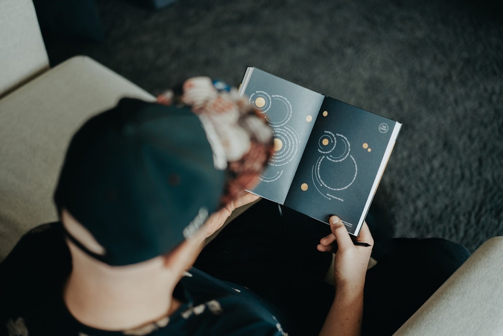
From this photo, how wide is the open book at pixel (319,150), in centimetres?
32
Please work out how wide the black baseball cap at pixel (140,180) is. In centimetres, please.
17
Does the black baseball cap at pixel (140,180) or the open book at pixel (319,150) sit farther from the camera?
open book
